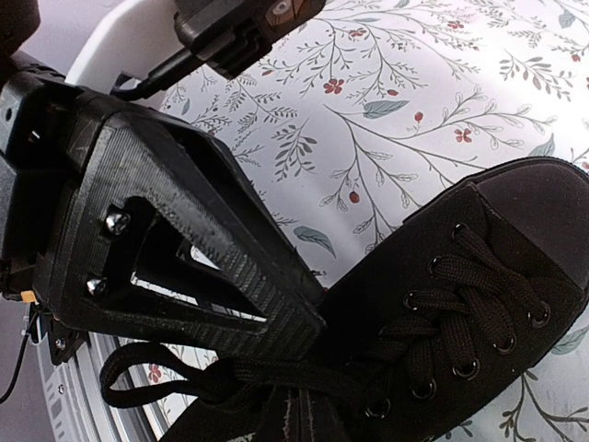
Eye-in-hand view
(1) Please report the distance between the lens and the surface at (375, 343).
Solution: 4.0 inches.
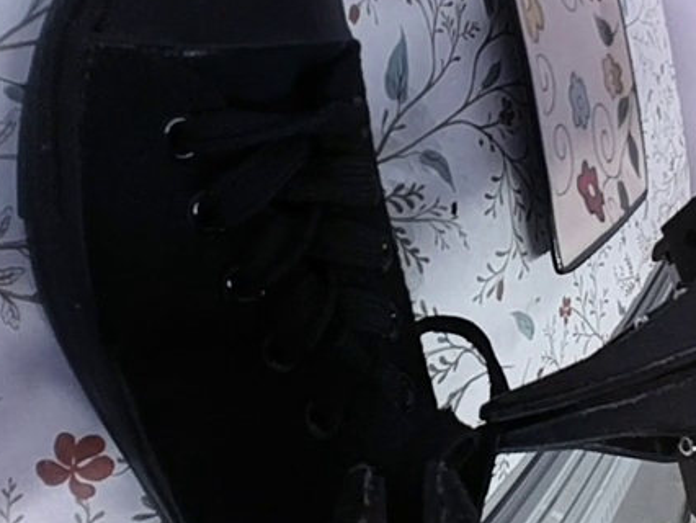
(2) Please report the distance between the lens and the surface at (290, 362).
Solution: 4.5 inches.
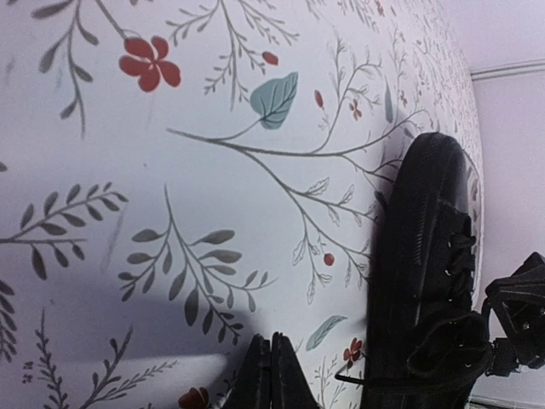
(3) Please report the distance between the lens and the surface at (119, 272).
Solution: 2.6 inches.
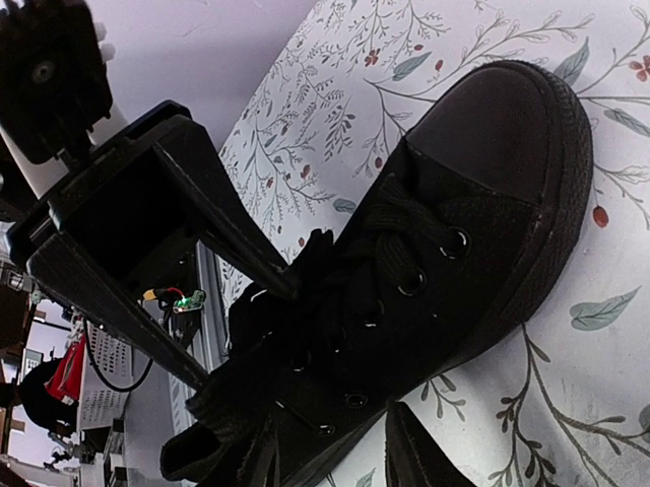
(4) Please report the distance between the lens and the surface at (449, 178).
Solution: 4.0 inches.
